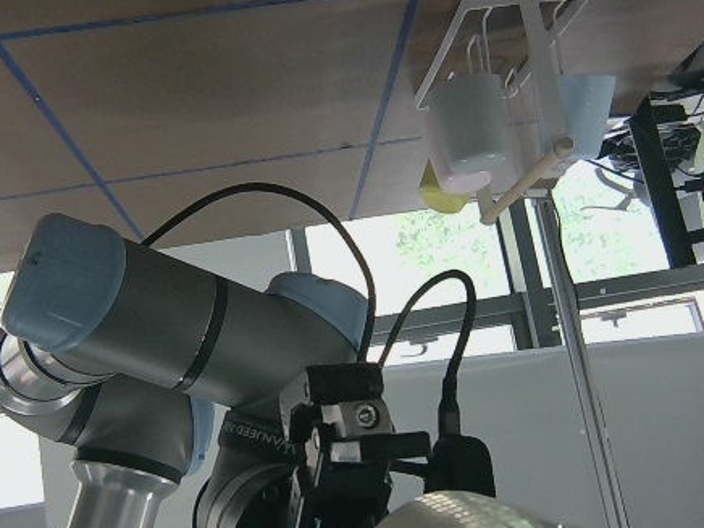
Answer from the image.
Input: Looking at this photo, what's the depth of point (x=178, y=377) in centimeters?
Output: approximately 44.3 cm
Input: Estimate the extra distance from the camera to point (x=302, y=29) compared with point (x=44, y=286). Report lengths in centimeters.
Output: approximately 36.0 cm
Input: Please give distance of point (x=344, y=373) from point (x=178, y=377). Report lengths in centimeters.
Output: approximately 15.1 cm
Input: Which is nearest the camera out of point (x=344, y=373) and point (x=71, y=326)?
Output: point (x=344, y=373)
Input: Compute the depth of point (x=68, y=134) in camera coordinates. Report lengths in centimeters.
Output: approximately 88.6 cm
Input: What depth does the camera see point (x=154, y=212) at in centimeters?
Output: approximately 122.2 cm
